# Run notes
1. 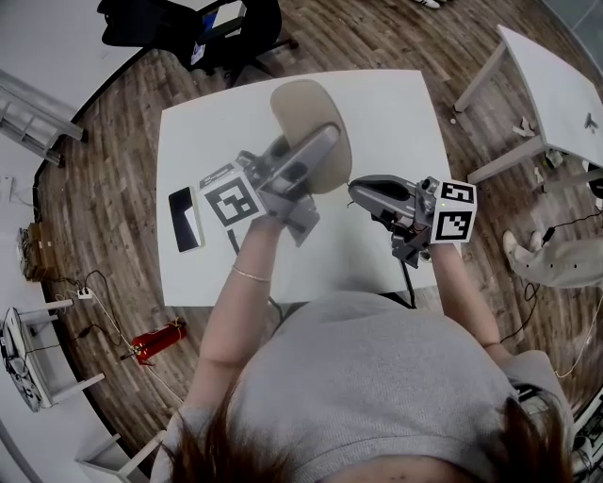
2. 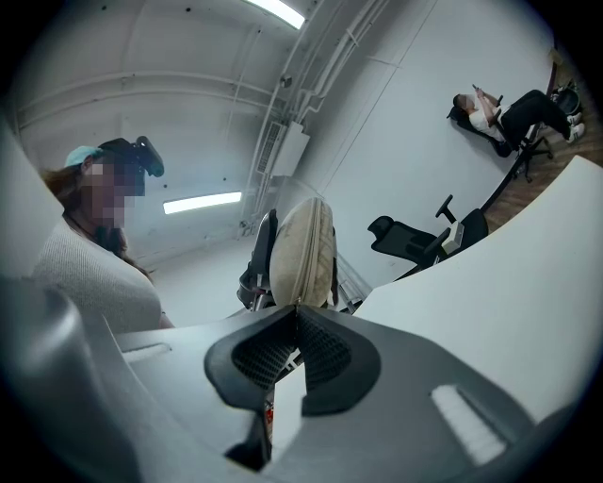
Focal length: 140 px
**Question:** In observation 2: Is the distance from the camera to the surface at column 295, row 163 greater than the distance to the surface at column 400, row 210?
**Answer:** Yep

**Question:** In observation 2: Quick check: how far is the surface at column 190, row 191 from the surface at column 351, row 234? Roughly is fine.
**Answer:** Straight line: 269 centimeters.

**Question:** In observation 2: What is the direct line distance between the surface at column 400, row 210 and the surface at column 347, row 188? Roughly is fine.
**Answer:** Just about 83 centimeters.

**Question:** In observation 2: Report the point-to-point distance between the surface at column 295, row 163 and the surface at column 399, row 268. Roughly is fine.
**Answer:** About 237 centimeters.

